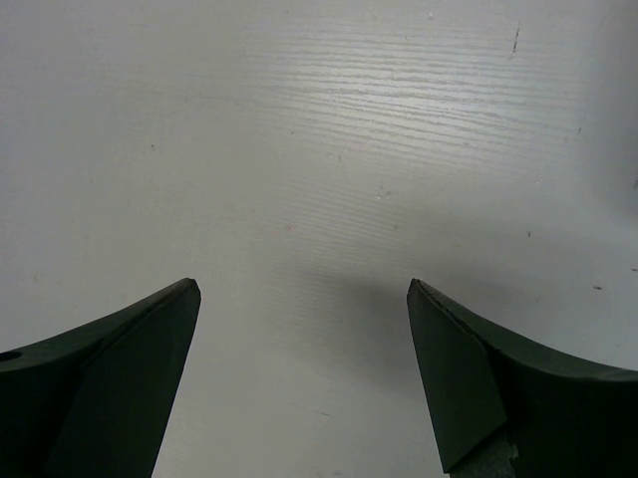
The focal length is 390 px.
(1) Distance from camera to the surface at <28, 151>: does it exceed 50 centimetres? Return JSON.
Solution: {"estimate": false}
(2) Guess how far the surface at <296, 307> is from the lens. [cm] Roughly is fine. Return JSON.
Solution: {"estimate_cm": 29}
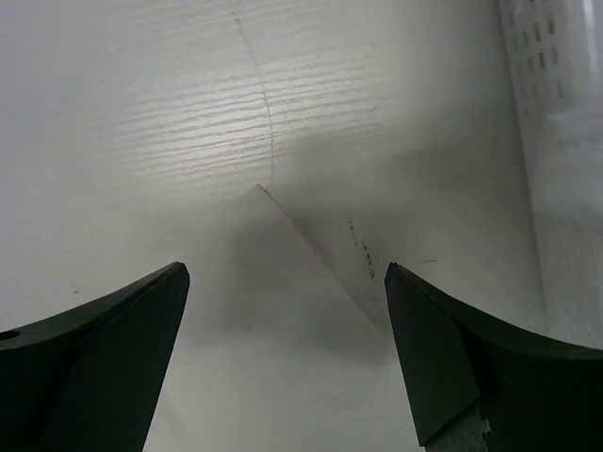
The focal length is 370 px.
(3) Distance from camera to the surface at <471, 13>: does it exceed 40 centimetres? Return JSON.
Solution: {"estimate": false}
(4) Guess how far the surface at <350, 29> is from the lens. [cm] Roughly is fine. Return JSON.
Solution: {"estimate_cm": 18}
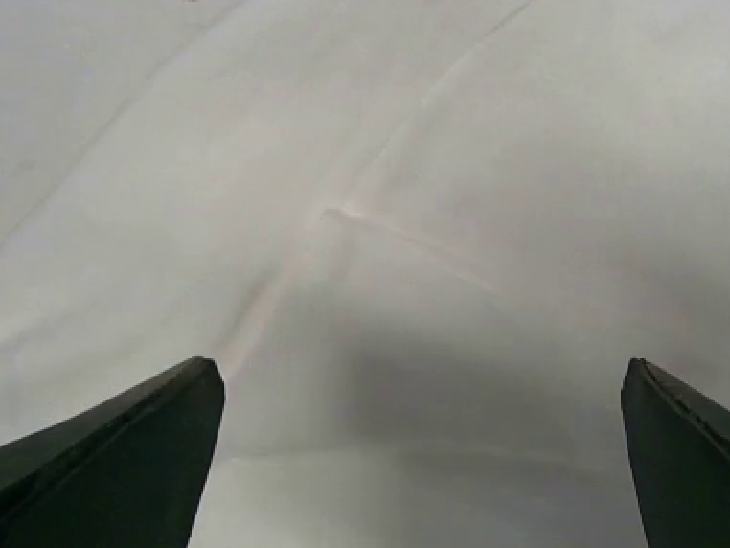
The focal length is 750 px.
(5) Distance from camera to the surface at <188, 215>: does it exceed 50 centimetres? Return JSON.
Solution: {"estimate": false}
(6) Guess how far the surface at <638, 209> is from the lens. [cm] Roughly is fine. Return JSON.
Solution: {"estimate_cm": 19}
